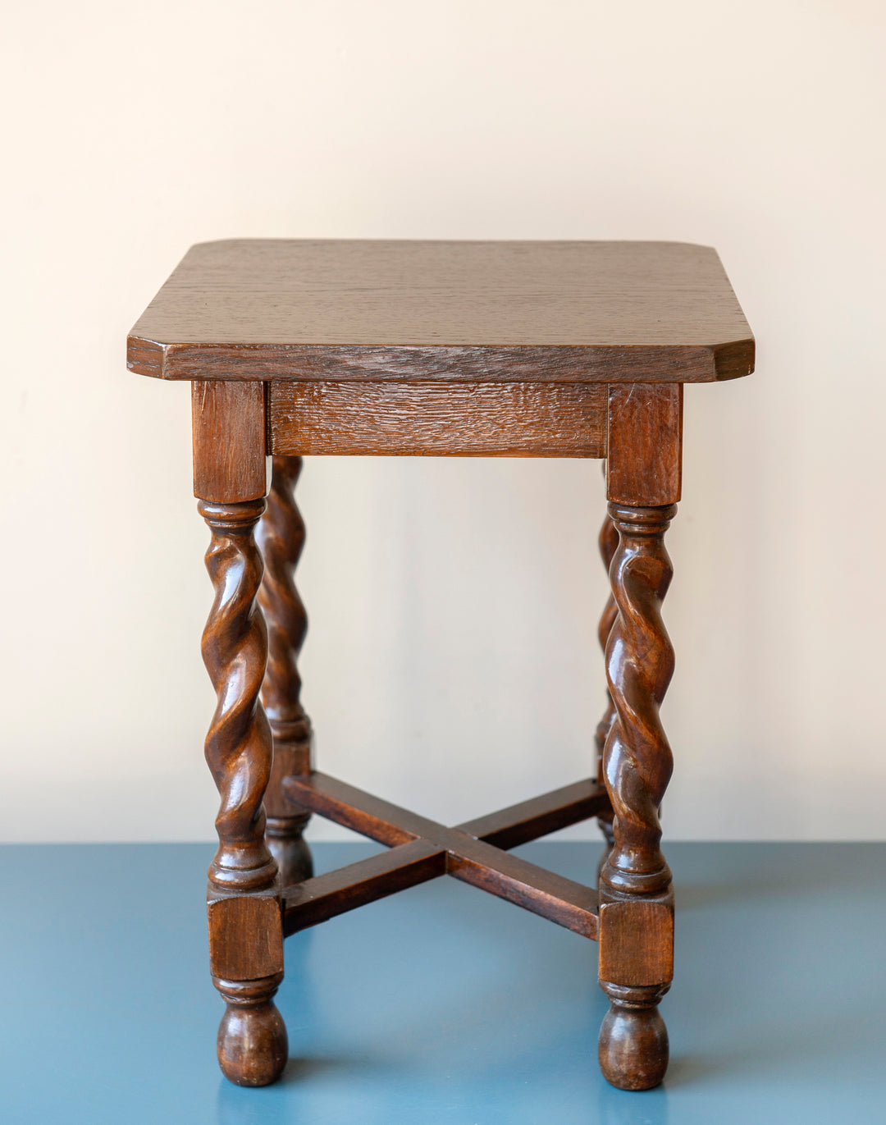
- Along the viewing direction, how far away is the square table top?
- ~4.2 ft
- camera to the bun foot at pixel x=251, y=1034 distance pls
- ~4.3 ft
- Calculate the distance from the square table top at pixel x=443, y=311 to the bun foot at pixel x=251, y=1034.
- ~1.5 ft
